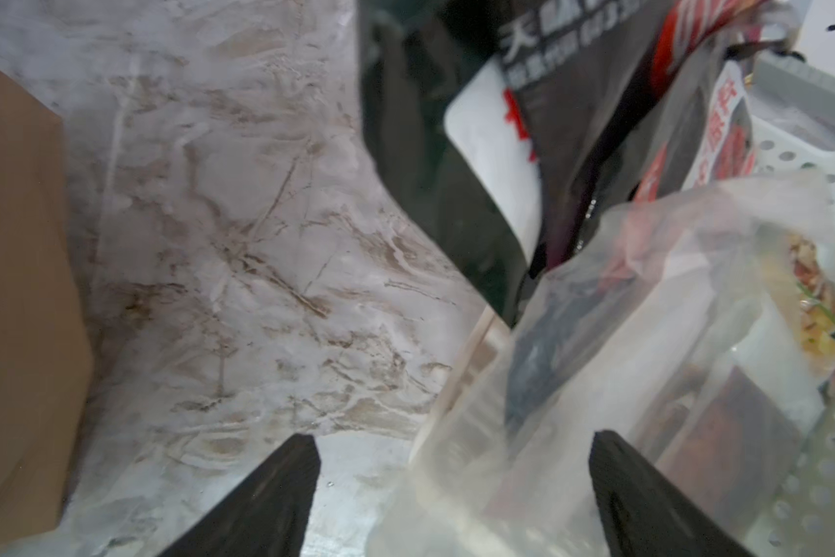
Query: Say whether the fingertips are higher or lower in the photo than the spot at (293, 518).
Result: higher
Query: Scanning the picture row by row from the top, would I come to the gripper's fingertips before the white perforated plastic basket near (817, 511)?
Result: yes
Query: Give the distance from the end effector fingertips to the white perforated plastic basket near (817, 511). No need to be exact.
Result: 9 in
